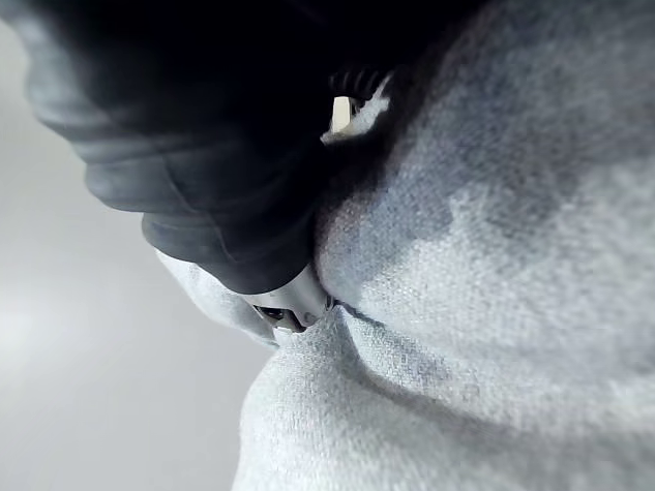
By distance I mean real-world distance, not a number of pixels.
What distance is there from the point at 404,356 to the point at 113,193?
6.3 cm

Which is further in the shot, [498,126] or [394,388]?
[394,388]

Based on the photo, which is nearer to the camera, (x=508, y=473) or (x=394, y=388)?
(x=508, y=473)

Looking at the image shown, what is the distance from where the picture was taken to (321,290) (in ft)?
0.279

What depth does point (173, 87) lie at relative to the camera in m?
0.039

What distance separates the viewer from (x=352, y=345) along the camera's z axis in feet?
0.261

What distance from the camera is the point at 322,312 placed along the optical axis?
0.292 ft

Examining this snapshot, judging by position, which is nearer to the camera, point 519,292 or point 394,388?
point 519,292

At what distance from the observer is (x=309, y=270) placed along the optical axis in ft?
0.259

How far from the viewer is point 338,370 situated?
75mm

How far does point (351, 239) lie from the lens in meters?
0.063

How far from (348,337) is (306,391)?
1.7 centimetres

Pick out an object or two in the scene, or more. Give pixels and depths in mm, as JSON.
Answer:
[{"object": "grey cushion", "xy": [493, 308], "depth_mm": 46}]

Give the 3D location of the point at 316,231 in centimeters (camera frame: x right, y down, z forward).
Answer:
(-0.3, -0.3, 7.0)

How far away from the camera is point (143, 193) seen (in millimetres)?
49

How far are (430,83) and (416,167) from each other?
0.013 metres

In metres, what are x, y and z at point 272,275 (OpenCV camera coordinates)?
(-0.013, 0.007, 0.073)
